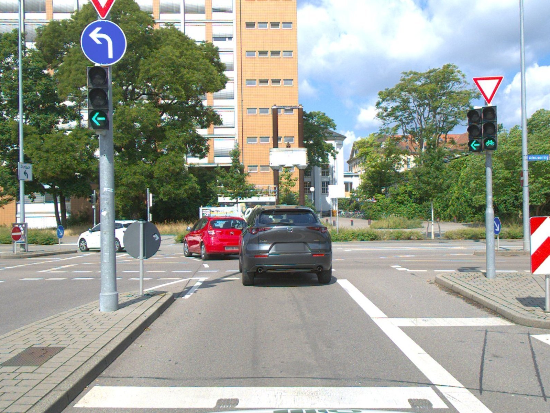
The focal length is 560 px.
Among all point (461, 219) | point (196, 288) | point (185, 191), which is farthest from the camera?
point (461, 219)

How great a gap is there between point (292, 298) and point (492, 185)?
33.1 metres

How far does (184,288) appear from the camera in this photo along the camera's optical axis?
10829 millimetres

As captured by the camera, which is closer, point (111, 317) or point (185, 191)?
point (111, 317)

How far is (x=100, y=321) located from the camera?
22.7ft

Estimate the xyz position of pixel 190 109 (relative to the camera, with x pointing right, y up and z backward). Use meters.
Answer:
(-8.25, 9.05, -54.39)

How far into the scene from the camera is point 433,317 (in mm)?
7631

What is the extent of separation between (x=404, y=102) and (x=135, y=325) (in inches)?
2400

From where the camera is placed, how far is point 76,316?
7.26 meters

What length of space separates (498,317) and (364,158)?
66.1 m

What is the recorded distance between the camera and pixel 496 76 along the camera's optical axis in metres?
10.5

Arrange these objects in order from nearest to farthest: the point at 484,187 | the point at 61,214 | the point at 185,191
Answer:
the point at 484,187 → the point at 185,191 → the point at 61,214

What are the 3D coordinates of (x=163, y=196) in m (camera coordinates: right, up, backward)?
(-9.30, 0.78, -46.57)

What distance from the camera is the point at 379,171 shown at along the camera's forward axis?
69.6 meters

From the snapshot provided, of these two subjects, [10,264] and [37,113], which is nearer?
[10,264]

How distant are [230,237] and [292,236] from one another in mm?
8522

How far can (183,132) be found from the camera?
158ft

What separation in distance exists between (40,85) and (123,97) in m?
8.66

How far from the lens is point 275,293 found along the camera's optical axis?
389 inches

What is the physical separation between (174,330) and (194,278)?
533 cm

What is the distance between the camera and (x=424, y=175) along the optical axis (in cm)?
3282

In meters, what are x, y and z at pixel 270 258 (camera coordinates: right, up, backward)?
(-0.09, -0.91, -10.34)

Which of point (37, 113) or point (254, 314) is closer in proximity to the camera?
point (254, 314)
